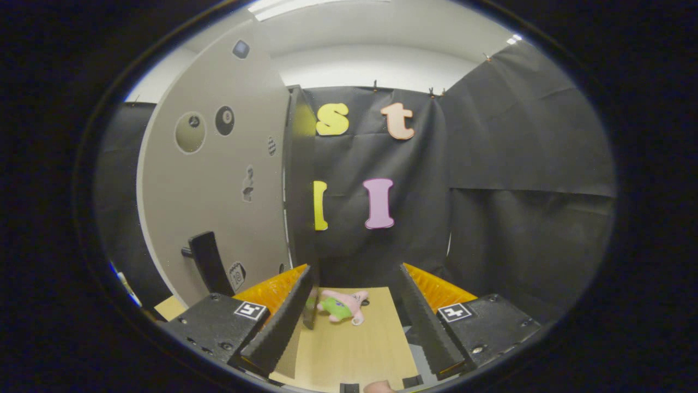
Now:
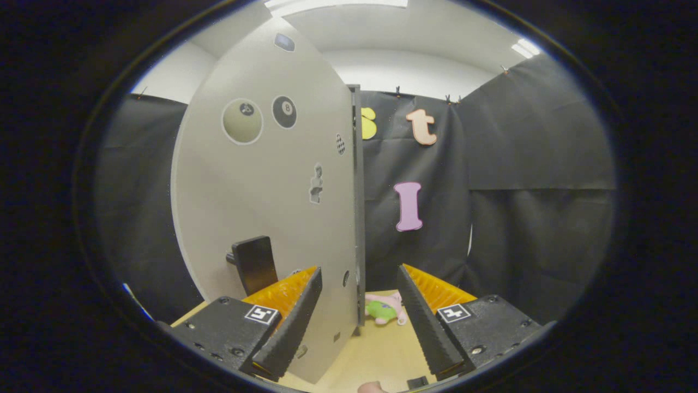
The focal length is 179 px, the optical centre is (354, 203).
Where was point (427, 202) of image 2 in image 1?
[401, 200]
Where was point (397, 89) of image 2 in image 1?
[374, 83]
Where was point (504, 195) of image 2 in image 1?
[485, 195]
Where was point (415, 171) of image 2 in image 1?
[388, 167]
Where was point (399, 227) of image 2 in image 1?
[368, 224]
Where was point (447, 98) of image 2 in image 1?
[430, 91]
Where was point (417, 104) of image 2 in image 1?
[395, 98]
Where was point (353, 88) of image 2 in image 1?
[292, 89]
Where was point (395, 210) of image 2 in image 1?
[364, 207]
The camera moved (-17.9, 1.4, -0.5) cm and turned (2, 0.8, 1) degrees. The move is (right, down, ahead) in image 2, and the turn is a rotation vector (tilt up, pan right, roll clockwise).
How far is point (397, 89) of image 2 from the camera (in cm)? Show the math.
In image 1: (374, 83)
Lens distortion: too large to triangulate
Depth by eye ~ 94.4 cm
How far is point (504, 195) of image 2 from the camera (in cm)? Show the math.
In image 1: (485, 195)
Lens distortion: too large to triangulate
Depth by eye ~ 67.7 cm
